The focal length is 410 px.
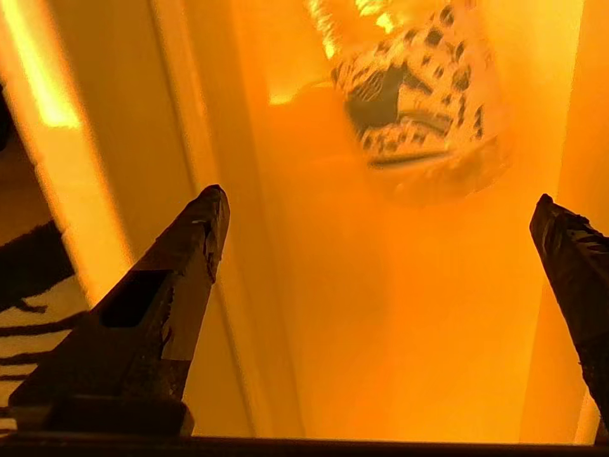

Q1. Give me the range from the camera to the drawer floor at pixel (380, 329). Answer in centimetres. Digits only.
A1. 26.5

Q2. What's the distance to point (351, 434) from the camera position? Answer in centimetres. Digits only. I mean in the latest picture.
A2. 30.1

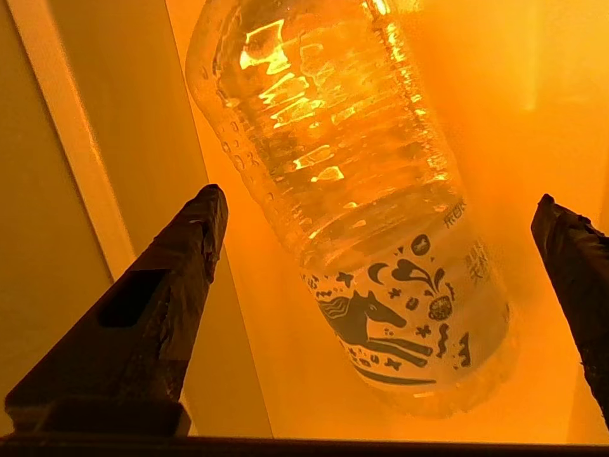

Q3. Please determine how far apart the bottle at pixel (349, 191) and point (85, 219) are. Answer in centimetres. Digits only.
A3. 8.8

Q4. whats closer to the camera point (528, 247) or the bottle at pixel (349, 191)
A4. bottle at pixel (349, 191)

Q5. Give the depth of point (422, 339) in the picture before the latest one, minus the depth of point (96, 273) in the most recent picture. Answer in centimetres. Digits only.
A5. 11.8

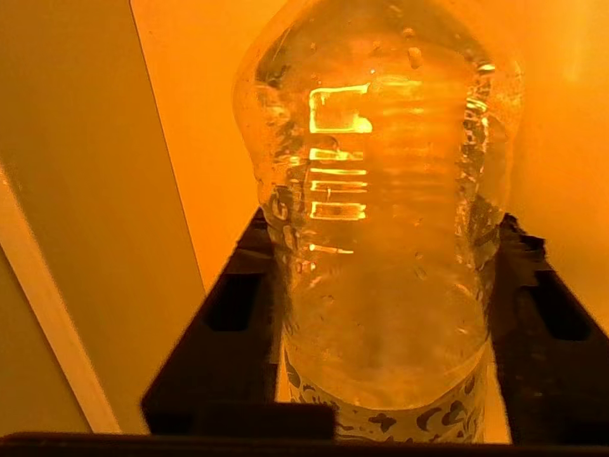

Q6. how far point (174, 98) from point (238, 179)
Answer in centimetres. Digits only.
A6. 3.6

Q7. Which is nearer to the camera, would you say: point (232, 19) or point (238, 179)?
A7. point (232, 19)

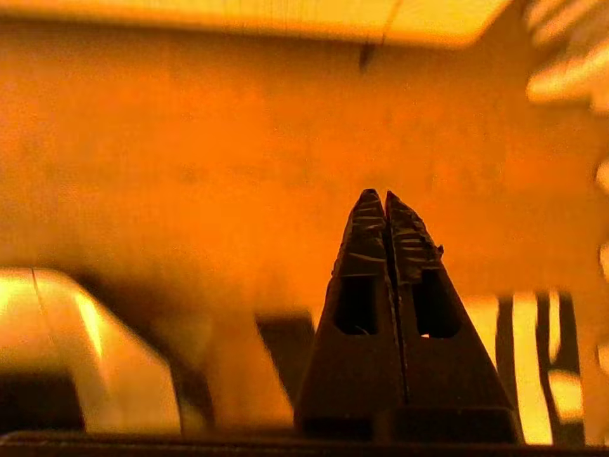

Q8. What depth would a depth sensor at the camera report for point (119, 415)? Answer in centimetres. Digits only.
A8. 44.7

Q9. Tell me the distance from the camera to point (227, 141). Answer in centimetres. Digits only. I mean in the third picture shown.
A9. 15.4

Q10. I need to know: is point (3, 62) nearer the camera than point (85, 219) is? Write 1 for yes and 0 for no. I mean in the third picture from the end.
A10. 1

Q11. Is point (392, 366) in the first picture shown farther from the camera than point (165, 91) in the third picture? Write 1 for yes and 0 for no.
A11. 1

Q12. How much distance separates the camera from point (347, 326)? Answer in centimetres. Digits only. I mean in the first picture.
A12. 26.8

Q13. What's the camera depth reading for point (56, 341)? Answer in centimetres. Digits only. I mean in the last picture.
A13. 45.6

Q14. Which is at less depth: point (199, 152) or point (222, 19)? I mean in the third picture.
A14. point (222, 19)

